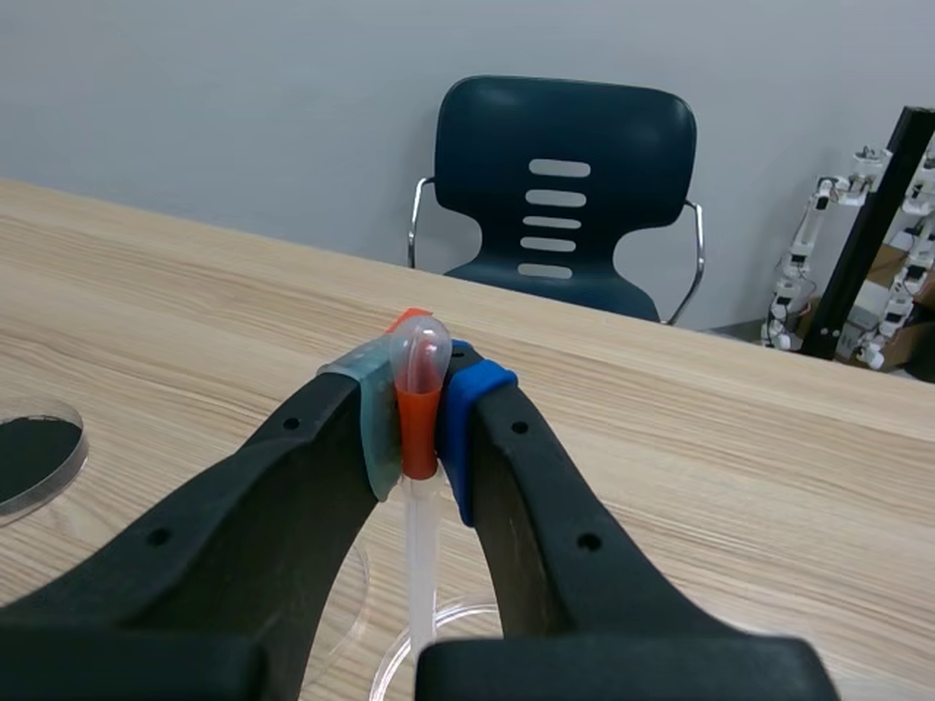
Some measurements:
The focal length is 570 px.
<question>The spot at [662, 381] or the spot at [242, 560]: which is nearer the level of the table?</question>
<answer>the spot at [662, 381]</answer>
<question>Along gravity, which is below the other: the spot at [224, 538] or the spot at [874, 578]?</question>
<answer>the spot at [874, 578]</answer>
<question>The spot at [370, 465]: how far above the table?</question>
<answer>14.9 centimeters</answer>
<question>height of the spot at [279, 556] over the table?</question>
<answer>15.8 centimeters</answer>
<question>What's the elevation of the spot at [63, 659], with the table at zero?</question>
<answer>17.9 centimeters</answer>
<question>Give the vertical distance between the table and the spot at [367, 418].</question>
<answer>15.8 centimeters</answer>
